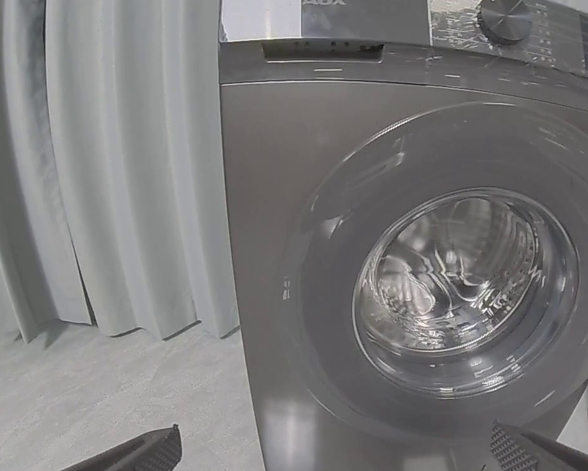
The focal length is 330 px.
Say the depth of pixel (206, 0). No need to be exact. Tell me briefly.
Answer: Pixel (206, 0) sits about 0.78 meters away.
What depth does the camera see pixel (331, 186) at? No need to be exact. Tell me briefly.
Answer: I'd estimate 0.32 meters.
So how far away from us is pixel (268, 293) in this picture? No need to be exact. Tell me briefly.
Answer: Somewhere near 0.41 meters.
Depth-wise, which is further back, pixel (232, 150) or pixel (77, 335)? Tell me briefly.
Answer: pixel (77, 335)
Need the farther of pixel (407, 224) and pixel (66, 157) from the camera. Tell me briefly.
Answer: Pixel (66, 157) is farther.
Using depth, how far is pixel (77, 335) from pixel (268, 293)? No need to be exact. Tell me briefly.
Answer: About 1.09 meters, straight-line.
